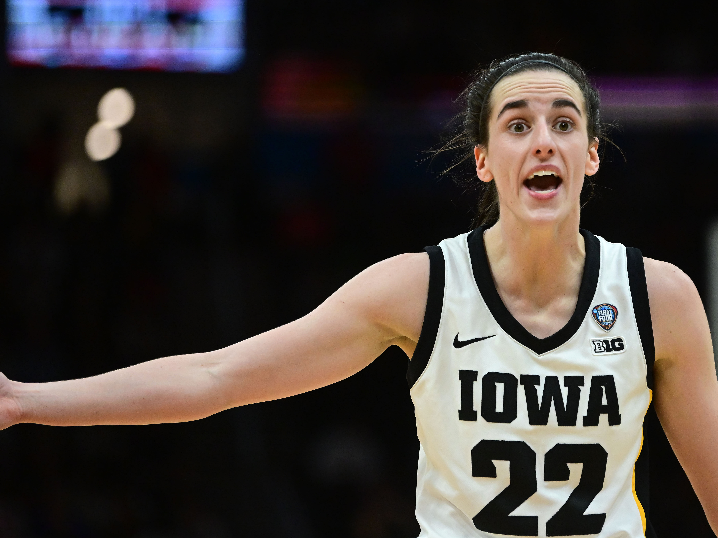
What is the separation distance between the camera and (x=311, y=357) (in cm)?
464

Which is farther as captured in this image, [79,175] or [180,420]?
[79,175]

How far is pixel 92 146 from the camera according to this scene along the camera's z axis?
16.5m

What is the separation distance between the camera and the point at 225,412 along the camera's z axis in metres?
15.0

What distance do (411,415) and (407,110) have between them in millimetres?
2827

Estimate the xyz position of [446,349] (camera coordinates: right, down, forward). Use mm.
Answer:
(225, 208, 4576)

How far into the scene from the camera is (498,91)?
4.92 meters

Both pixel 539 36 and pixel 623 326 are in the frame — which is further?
pixel 539 36

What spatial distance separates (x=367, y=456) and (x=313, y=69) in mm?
4050

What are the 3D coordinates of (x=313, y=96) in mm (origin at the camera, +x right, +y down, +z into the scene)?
(-420, -1602, 16466)

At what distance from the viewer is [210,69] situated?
653 inches

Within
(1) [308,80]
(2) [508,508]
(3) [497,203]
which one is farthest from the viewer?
(1) [308,80]

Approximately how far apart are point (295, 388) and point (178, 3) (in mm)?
11699

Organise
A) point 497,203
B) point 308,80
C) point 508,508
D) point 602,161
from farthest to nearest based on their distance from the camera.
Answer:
point 308,80 > point 602,161 > point 497,203 > point 508,508

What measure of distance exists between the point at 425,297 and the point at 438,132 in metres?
10.5

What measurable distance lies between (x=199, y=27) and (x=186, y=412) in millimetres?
12082

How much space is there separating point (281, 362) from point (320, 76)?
1238 cm

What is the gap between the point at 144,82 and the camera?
678 inches

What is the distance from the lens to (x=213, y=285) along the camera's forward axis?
15825 millimetres

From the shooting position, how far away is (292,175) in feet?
52.8

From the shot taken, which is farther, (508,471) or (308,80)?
(308,80)

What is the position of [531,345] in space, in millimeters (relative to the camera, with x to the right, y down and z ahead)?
(440, 195, 4524)

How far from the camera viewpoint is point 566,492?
14.4ft
